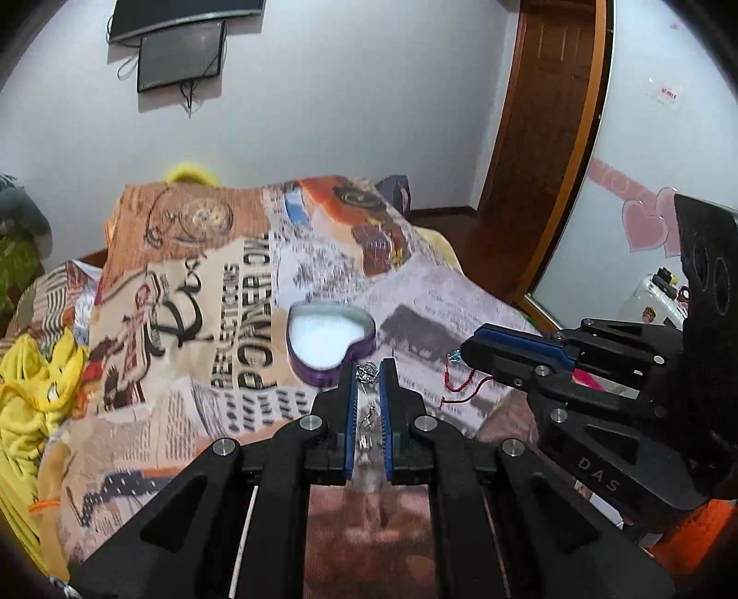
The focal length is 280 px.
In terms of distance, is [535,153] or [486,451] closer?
[486,451]

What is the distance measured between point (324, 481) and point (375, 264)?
42.2 cm

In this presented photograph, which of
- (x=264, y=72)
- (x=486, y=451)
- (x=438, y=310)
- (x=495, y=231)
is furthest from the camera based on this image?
(x=495, y=231)

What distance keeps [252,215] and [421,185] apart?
1509 millimetres

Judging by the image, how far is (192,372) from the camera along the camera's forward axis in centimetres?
23.3

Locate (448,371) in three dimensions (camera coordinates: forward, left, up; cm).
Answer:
(29.1, -8.4, -8.0)

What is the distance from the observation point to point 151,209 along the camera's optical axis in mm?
469

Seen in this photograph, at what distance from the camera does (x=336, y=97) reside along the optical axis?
46.28 inches

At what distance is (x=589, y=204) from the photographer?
2.823 ft

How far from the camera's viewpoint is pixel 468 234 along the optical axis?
6.462ft

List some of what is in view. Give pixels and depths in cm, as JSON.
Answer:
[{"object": "purple heart-shaped tin", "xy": [329, 342], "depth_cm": 29.3}, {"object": "bedspread", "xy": [193, 322], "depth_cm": 28.7}, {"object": "wooden door", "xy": [544, 138], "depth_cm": 137.8}]

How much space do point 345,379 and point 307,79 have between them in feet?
4.79

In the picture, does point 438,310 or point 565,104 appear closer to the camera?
point 438,310

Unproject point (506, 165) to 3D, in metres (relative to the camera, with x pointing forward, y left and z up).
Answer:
(1.741, -0.997, 0.962)

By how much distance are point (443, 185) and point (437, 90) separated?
2.371ft

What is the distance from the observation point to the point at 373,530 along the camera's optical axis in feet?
0.50

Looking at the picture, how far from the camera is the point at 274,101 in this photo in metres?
1.05

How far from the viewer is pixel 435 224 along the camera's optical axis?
1990mm
